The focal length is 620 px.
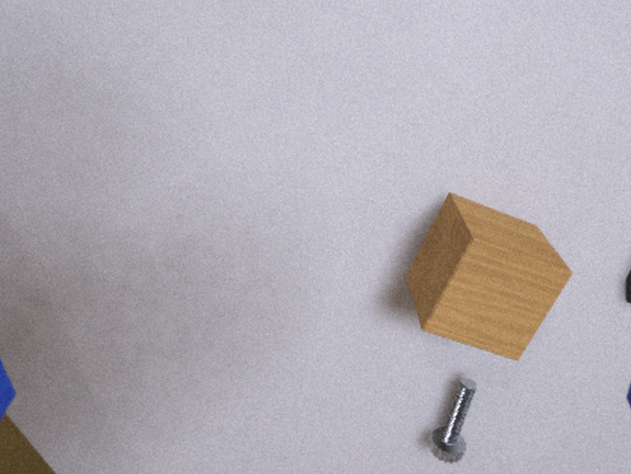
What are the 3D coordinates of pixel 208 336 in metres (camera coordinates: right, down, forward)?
(-0.064, 0.060, 0.384)

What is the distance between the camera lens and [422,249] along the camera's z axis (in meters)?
0.35

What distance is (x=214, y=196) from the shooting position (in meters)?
0.34

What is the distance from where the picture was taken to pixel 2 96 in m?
0.32

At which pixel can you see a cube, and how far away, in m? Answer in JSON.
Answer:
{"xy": [484, 277], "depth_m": 0.302}

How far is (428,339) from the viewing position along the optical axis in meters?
0.39

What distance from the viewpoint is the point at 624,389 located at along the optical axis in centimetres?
40.8

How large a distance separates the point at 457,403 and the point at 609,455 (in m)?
0.14

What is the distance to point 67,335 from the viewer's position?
383 millimetres

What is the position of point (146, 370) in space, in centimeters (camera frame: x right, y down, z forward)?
(-10.3, 8.1, 39.5)

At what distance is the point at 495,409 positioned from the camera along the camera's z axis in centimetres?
41.4

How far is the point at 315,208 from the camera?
0.35m

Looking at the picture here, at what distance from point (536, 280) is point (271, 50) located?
174 mm

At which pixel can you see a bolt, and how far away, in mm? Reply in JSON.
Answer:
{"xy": [450, 435], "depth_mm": 402}
